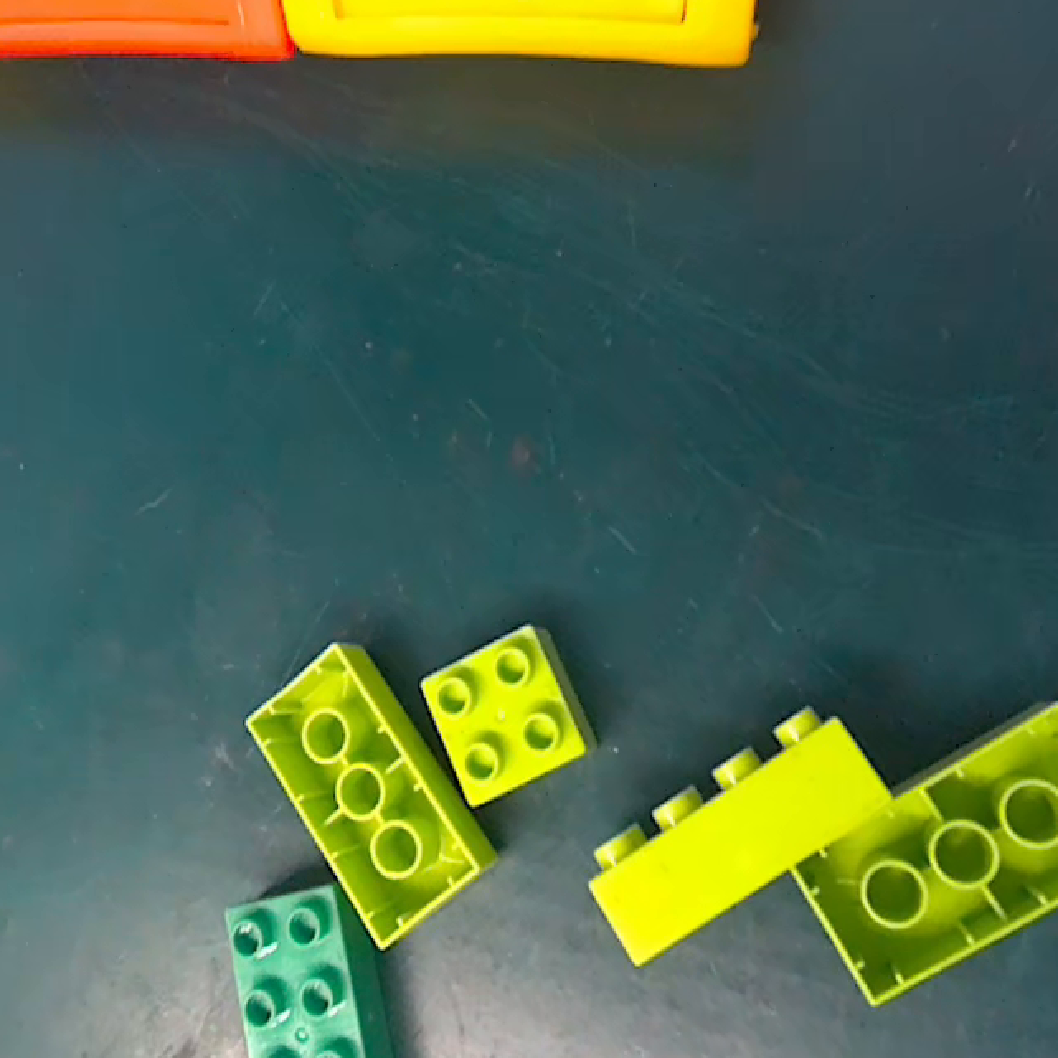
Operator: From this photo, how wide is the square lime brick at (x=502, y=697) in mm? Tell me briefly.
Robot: Roughly 34 mm.
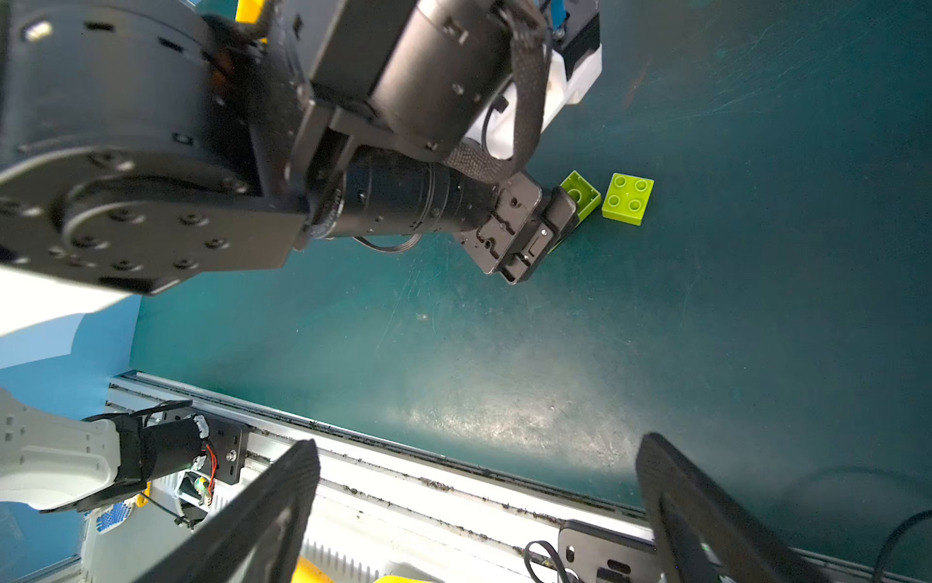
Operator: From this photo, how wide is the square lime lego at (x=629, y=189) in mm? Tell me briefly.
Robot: Roughly 31 mm.
